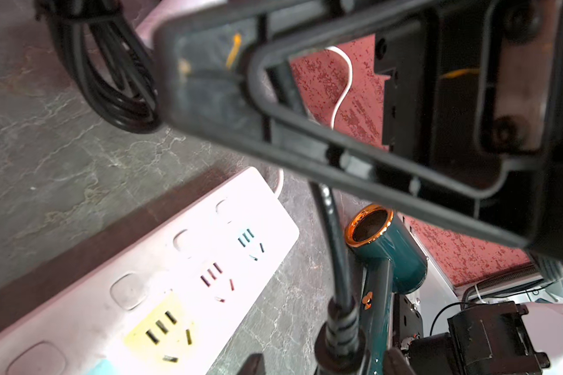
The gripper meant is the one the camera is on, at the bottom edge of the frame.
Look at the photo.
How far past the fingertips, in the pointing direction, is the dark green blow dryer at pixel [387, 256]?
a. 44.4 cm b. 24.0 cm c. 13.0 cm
b.
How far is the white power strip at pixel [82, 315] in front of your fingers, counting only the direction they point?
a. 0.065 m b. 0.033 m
b.
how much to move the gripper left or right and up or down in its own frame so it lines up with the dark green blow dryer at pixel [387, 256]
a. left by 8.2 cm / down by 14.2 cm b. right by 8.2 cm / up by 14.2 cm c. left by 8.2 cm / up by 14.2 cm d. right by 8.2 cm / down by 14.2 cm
d.
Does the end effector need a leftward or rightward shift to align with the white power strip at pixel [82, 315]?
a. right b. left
b.
